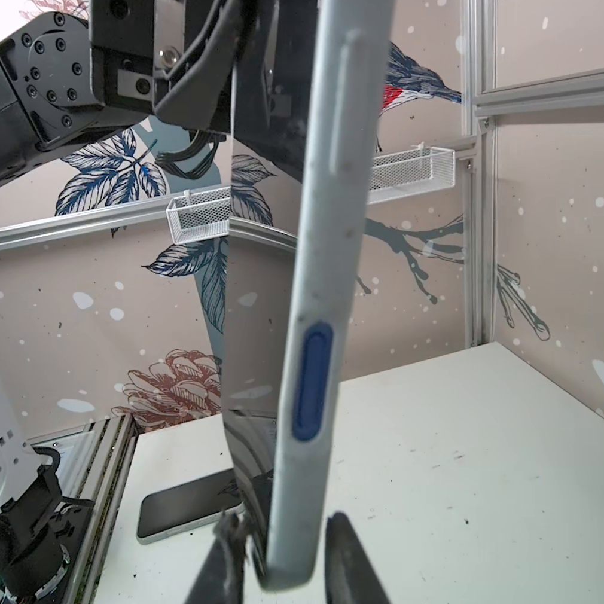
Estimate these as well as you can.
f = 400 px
How far the fingers are from the blue side button seen at column 316, row 341? In centimetres, please.
Answer: 5.3
